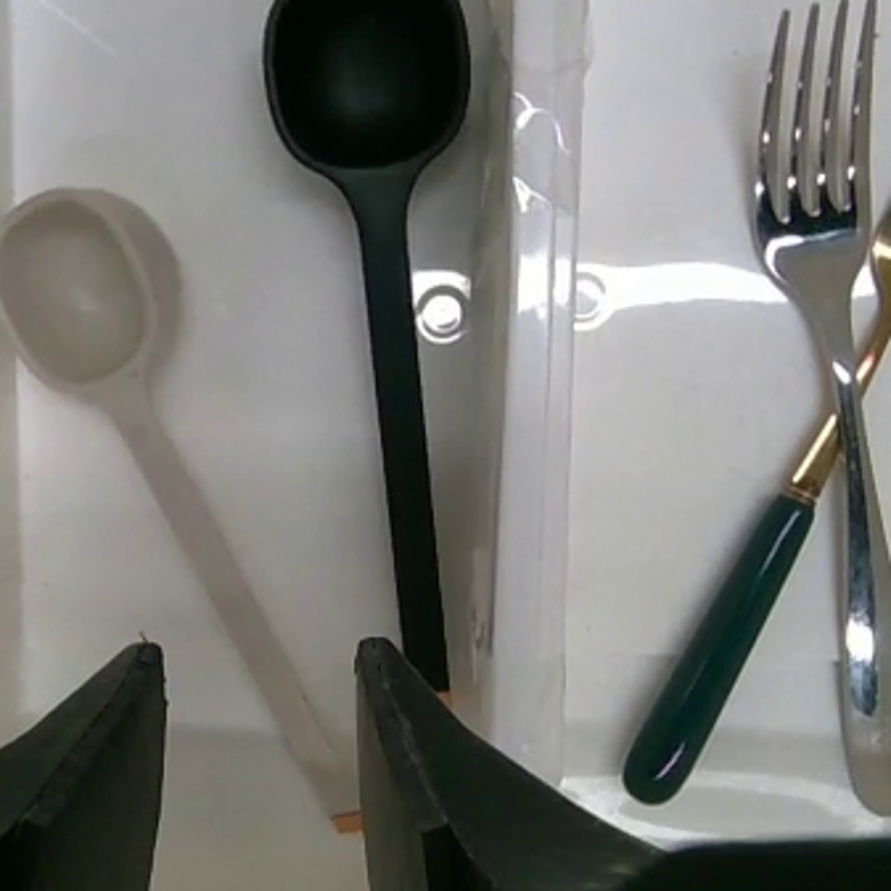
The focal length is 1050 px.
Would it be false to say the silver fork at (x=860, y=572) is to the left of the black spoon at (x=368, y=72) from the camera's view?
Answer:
Yes.
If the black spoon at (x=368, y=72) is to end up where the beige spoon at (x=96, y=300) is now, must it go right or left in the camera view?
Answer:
Left.
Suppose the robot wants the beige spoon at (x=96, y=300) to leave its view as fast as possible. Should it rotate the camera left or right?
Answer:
Right.
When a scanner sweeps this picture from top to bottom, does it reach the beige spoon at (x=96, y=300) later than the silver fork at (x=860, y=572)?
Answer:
No.
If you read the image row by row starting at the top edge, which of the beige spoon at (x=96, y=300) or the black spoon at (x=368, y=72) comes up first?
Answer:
The black spoon.
